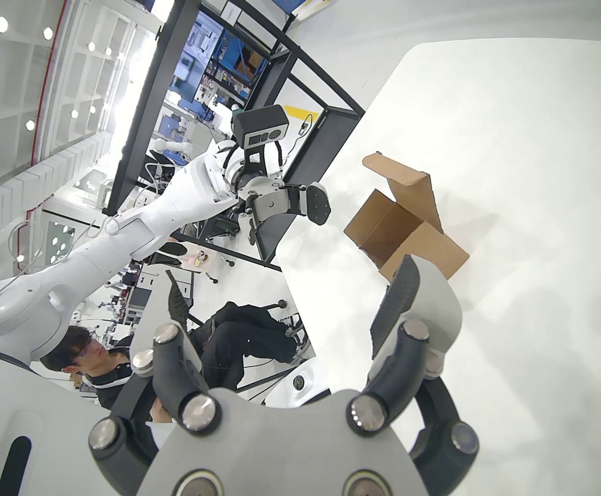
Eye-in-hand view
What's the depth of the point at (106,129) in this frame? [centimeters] 483.0
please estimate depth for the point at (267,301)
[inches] 64.9
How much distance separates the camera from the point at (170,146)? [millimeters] 2262
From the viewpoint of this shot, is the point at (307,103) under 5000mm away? Yes.
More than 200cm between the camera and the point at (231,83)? Yes.
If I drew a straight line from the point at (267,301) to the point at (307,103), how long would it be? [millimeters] 1945
